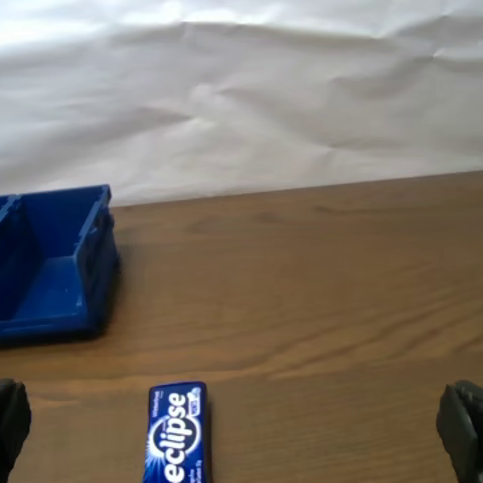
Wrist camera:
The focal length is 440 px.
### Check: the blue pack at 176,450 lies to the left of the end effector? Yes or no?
yes

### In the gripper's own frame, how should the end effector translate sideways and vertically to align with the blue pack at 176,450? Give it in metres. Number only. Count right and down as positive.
(-0.038, 0.150)

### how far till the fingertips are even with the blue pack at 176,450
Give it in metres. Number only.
0.093

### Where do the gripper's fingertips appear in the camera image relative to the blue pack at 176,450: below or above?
above

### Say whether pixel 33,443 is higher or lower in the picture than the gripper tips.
lower

